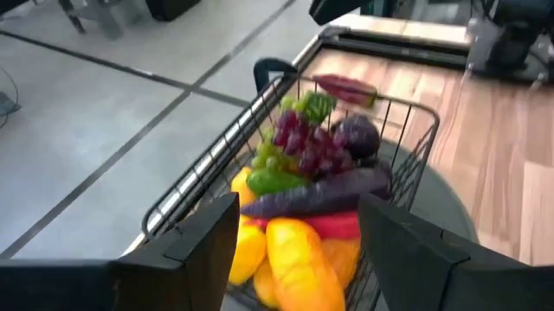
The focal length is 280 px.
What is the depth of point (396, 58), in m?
0.61
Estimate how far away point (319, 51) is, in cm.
66.5
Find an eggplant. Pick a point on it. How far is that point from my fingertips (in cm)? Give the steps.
Where the fingertips would meet: at (304, 206), depth ≈ 11.0 cm
Eggplant: at (327, 197), depth ≈ 29.6 cm
Ahead = object depth - fingertip depth = 29.6 - 11.0 = 18.6 cm
Right of the fingertips ≈ 4.1 cm
Down from the fingertips ≈ 2.3 cm
Straight-line distance = sqrt(ahead^2 + right^2 + down^2) = sqrt(18.6^2 + 4.1^2 + 2.3^2) = 19.2 cm
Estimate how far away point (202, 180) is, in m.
0.45
